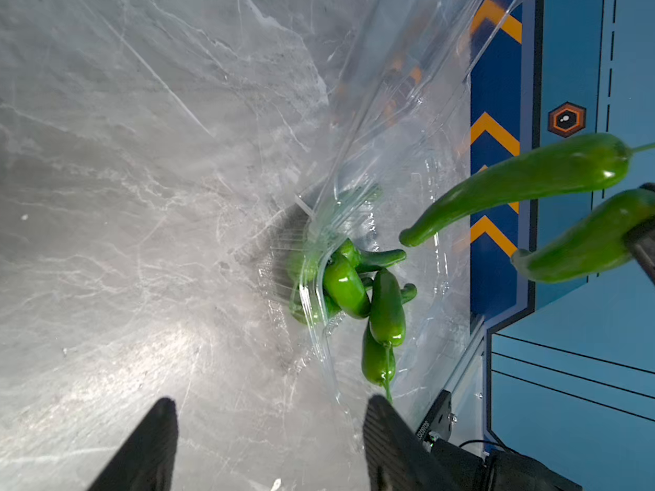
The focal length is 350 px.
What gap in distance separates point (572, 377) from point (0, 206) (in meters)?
0.782

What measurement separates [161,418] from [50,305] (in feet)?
0.265

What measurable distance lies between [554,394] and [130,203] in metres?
0.757

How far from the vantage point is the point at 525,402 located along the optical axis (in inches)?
28.17

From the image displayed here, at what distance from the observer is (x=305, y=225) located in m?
0.247

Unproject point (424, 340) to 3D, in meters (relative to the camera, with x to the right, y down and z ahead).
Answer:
(0.114, 0.108, 0.467)

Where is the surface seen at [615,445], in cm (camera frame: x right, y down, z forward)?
(44.5, 29.2, 65.8)

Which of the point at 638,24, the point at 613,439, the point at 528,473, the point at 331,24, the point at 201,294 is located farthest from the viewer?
the point at 613,439

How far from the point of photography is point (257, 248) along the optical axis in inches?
8.30

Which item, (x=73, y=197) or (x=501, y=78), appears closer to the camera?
(x=73, y=197)

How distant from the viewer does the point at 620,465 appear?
2.173 feet

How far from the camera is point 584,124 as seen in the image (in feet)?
1.817

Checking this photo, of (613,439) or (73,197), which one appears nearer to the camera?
(73,197)

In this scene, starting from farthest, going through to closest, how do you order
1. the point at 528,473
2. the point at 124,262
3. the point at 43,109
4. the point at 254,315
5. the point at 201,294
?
1. the point at 528,473
2. the point at 254,315
3. the point at 201,294
4. the point at 124,262
5. the point at 43,109

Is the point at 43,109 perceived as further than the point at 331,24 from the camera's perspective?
No

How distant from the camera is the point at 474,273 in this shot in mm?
698

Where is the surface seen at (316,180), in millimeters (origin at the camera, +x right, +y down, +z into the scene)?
(-10, -44, 252)

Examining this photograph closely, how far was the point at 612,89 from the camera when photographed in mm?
528

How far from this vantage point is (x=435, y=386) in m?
0.519

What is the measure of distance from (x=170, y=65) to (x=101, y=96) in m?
0.037

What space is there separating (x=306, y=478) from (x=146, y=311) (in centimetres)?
19.6

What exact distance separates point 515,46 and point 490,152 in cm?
15.3

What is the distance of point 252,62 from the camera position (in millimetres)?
192
